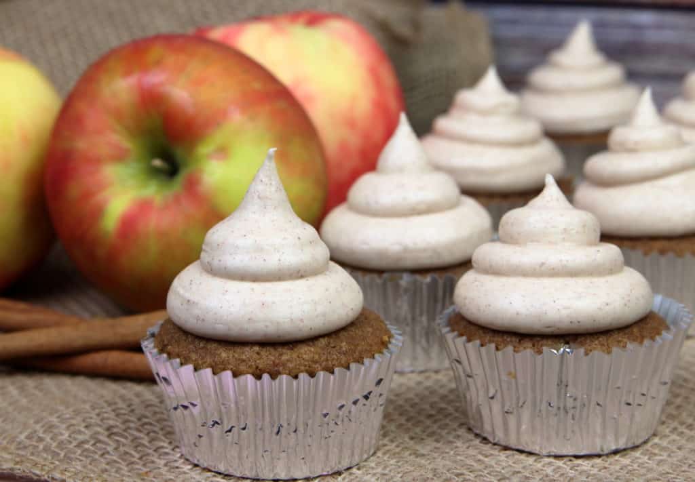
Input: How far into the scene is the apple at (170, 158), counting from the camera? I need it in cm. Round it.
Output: Approx. 52 centimetres
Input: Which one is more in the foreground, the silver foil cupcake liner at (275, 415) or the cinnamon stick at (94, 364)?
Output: The silver foil cupcake liner
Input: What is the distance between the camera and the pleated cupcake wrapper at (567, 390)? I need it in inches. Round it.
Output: Approx. 17 inches
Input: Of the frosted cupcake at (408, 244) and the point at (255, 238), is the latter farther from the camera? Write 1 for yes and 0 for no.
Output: 0
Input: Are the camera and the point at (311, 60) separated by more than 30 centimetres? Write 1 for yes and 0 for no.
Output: 1
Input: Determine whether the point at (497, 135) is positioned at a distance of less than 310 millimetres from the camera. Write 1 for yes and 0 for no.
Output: 0
